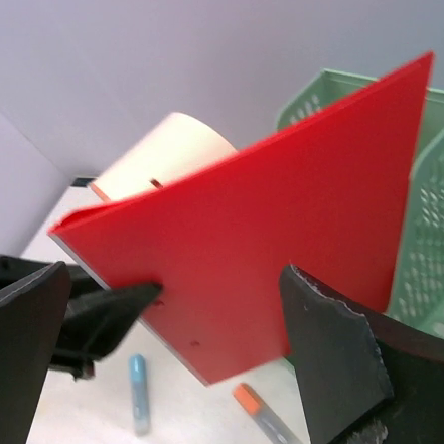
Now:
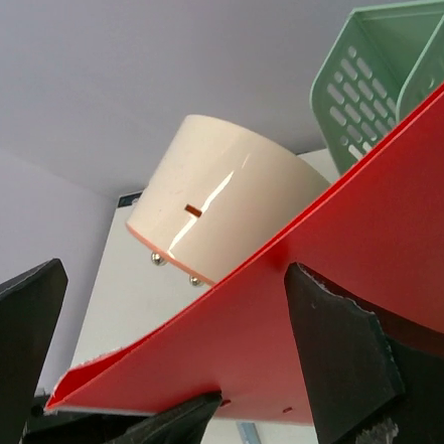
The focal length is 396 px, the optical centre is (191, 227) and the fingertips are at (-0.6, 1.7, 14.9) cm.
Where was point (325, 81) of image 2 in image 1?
[290, 112]
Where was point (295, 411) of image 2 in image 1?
[199, 348]
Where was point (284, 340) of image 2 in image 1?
[222, 270]
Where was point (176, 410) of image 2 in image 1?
[126, 288]
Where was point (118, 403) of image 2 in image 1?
[90, 258]
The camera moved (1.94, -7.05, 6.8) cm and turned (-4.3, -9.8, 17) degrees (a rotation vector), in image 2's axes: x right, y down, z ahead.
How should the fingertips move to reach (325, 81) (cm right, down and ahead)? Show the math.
Match in image 1: (290, 112)
Lens distortion: small
Corrected for the turn = (290, 112) rotated by (4.3, 9.8, -17) degrees = (322, 36)
Shift in y = 36 - 81 = -45 px
Pixels from centre = 36 - 227 = -191 px
Depth = (focal length * move down - pixels from centre * move ahead) / shift = (396 * (-7.05) - (-191) * 6.8) / (-45) = (-2791.8 - (-1298.8)) / (-45) = -1493 / (-45) = 33.2 cm
Right of the camera: about 11.3 cm
Down from the camera: about -12.4 cm
Offset = (right, down, depth) - fingertips = (11.3, -12.4, 33.2) - (-0.6, 1.7, 14.9) = (11.9, -14.1, 18.3) cm
Between the fingers? no
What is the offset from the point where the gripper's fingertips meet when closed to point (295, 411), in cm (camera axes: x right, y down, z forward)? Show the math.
Match in image 1: (199, 348)
Lens distortion: small
Corrected for the turn = (199, 348) rotated by (4.3, 9.8, -17) degrees = (297, 302)
Shift in y = 302 - 411 = -109 px
Pixels from centre = 302 - 227 = 75 px
Depth = (focal length * move down - pixels from centre * move ahead) / shift = (396 * (-7.05) - 75 * 6.8) / (-109) = (-2791.8 - 510) / (-109) = -3301.8 / (-109) = 30.3 cm
Right of the camera = (x - centre x) * depth / focal length = (295 - 191) * 30.3 / 396 = 8.0 cm
Down from the camera = (y - centre y) * depth / focal length = (411 - 227) * 30.3 / 396 = 14.1 cm
Offset = (right, down, depth) - fingertips = (8.0, 14.1, 30.3) - (-0.6, 1.7, 14.9) = (8.6, 12.4, 15.4) cm
Between the fingers? no
